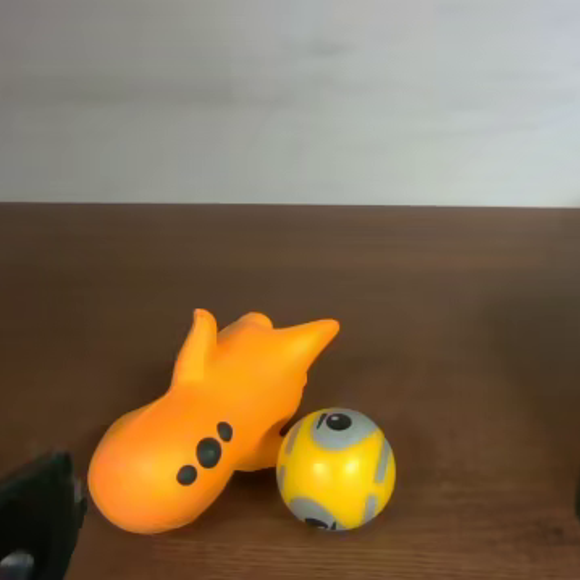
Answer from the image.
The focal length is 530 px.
If this photo were flipped top-to-bottom, would the yellow ball be to the left or right of the orange toy? right
Tapping the orange toy on its right edge sends it which way, away from the centre or toward the centre of the image? away from the centre
